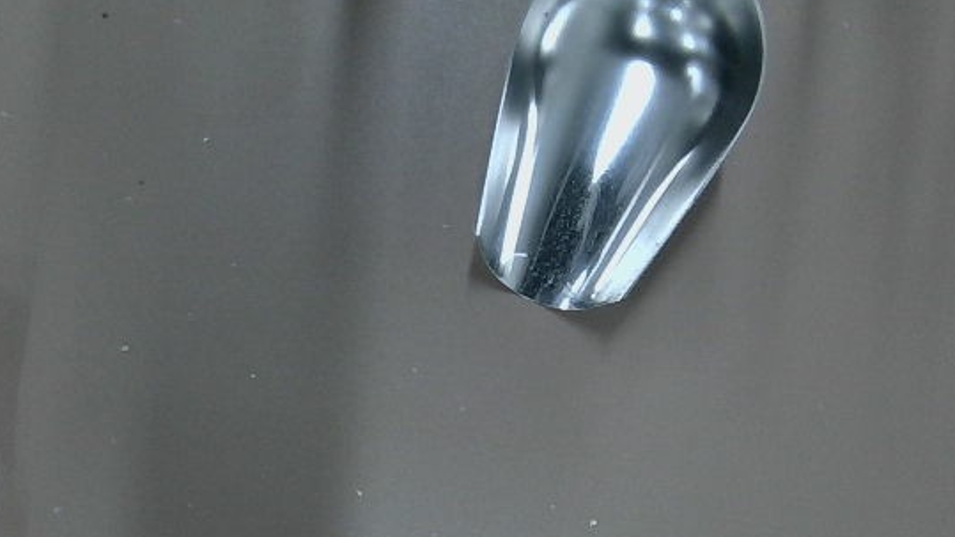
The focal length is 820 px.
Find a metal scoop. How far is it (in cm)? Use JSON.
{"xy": [622, 139], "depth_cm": 33.5}
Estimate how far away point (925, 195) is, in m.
0.364
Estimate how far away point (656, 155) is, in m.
0.334
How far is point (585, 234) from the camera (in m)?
0.341
